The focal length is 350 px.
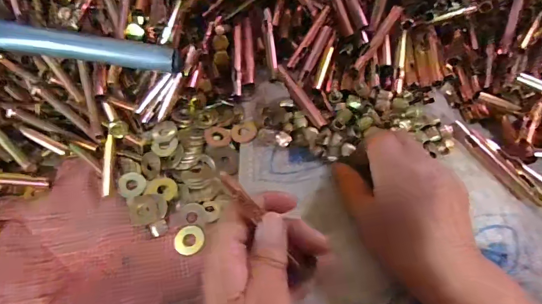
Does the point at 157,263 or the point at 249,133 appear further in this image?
the point at 249,133

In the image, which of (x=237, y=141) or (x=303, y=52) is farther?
(x=303, y=52)

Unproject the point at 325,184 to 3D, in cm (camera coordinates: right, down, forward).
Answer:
(4.5, 2.7, 30.0)

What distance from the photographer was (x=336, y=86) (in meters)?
0.348

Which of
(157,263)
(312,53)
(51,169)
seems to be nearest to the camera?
(157,263)

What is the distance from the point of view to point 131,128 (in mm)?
341

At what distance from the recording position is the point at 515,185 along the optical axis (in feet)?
1.023

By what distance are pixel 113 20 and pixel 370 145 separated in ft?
0.882

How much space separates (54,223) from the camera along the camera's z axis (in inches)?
11.36

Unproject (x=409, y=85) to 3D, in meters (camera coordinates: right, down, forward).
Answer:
(0.132, -0.065, 0.352)

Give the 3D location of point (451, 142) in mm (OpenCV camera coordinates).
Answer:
(159, -9, 326)

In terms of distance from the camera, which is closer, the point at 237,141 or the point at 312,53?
the point at 237,141

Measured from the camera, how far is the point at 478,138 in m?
0.328

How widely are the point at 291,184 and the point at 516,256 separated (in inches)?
6.89

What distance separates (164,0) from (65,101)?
14.7 cm

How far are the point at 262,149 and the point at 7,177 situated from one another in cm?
22.8

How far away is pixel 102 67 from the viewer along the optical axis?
0.334 m

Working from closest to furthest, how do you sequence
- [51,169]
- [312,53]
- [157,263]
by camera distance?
[157,263] < [51,169] < [312,53]

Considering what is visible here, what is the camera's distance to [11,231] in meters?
0.277

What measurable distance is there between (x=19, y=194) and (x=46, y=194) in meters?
0.024

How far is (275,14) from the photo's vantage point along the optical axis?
393 mm

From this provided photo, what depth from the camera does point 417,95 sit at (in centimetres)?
35.2

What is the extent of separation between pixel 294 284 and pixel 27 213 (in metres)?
0.239
